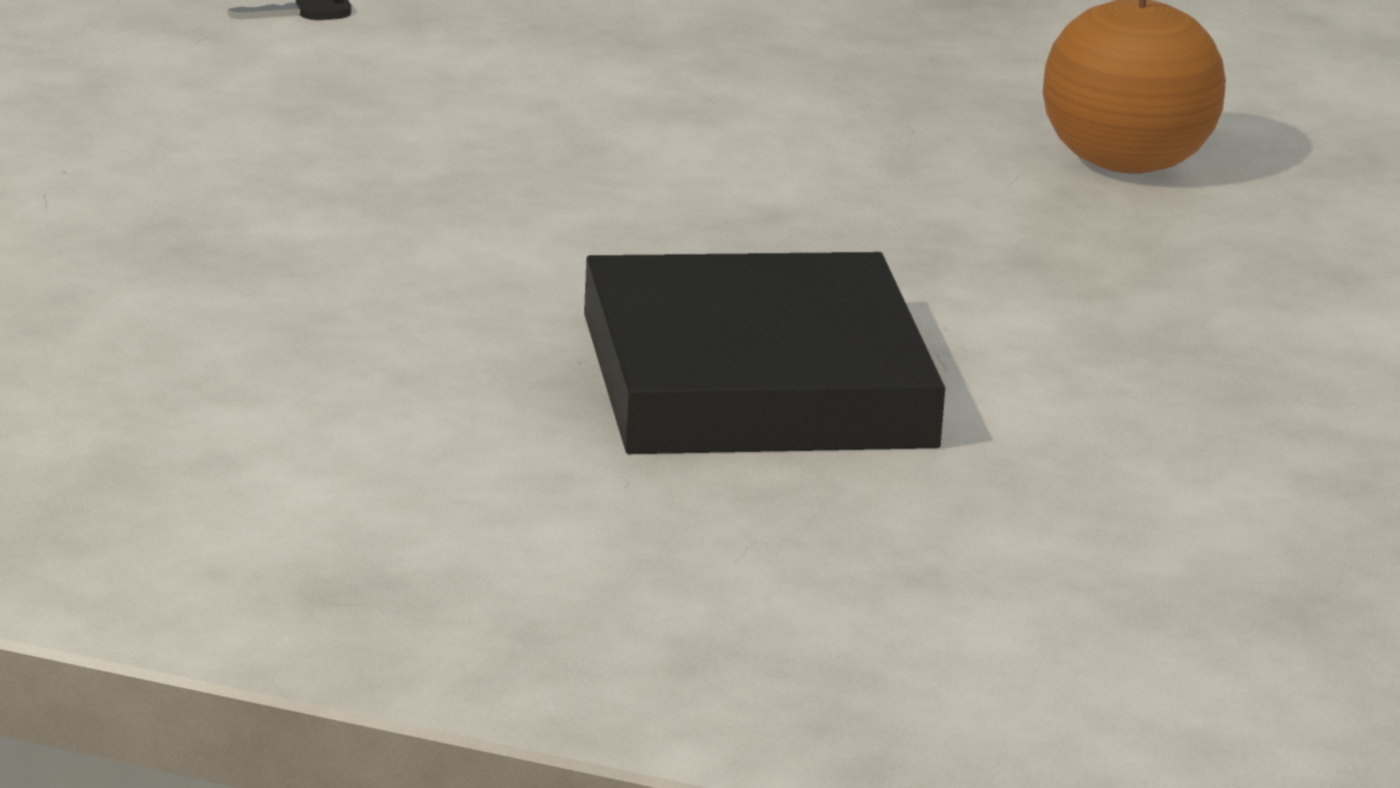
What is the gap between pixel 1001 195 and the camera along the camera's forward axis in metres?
1.444

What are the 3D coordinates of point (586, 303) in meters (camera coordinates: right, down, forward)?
(-0.036, -0.028, 1.328)

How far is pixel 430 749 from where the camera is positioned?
3.586 feet

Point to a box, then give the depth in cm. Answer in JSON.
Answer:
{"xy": [761, 353], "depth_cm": 126.5}

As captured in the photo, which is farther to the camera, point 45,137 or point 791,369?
point 45,137

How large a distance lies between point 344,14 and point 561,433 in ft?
1.179

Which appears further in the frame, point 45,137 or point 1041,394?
point 45,137

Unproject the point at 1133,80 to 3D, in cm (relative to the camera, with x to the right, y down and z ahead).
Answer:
(14.7, -10.6, 143.3)

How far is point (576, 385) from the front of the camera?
4.226ft

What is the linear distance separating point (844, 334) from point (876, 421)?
3.9cm

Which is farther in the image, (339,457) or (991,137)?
(991,137)

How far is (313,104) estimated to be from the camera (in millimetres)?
1489

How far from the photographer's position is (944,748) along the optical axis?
1.097 metres

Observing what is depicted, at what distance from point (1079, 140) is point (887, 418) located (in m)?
0.231

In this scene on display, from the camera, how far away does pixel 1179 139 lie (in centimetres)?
144.4

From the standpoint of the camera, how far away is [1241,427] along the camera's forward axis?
128.5 centimetres

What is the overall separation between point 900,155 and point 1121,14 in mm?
92

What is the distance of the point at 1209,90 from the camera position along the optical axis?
4.738 ft
